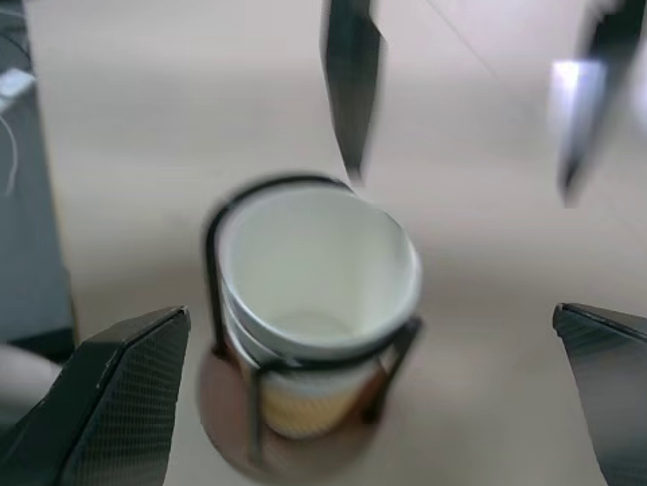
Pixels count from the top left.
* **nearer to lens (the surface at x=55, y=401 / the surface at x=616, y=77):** surface at x=55, y=401
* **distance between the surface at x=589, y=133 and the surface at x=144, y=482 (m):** 0.15
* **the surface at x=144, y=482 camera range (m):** 0.08
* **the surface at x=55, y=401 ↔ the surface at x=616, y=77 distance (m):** 0.16
